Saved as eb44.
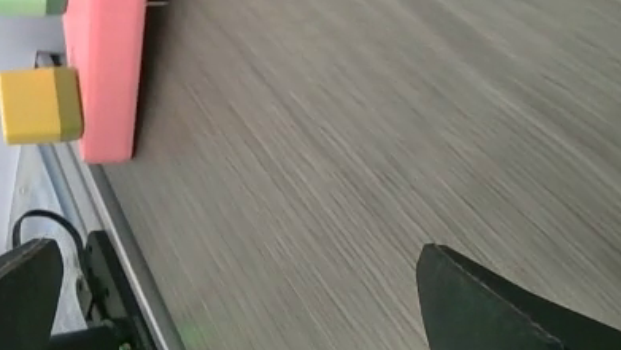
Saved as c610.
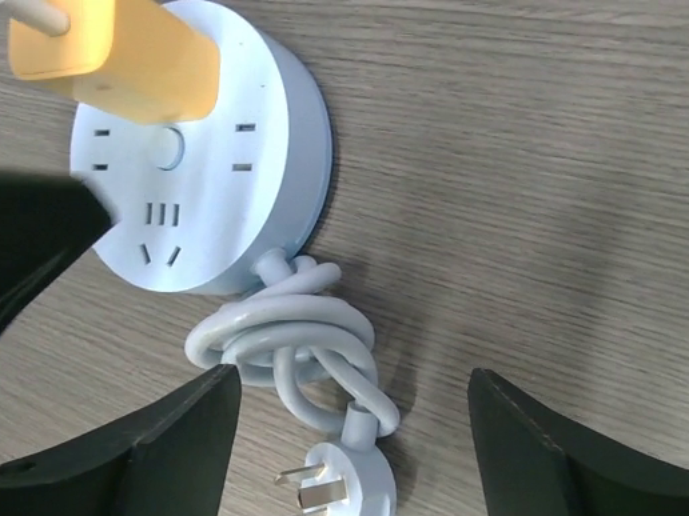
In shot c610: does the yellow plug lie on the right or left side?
left
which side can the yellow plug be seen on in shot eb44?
left
